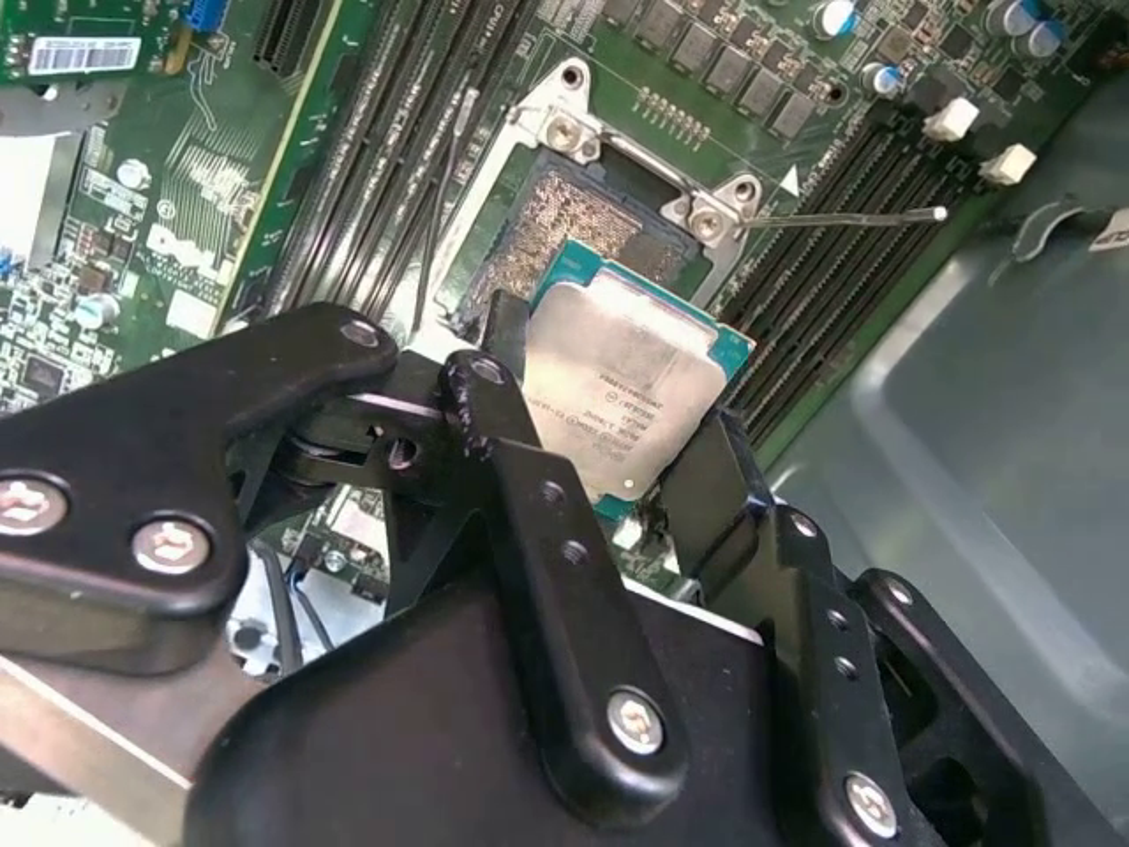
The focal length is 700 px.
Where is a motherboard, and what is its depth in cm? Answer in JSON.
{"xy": [397, 159], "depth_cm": 19.0}
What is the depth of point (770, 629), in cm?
9.5
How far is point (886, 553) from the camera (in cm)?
17.6
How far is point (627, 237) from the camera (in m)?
0.199
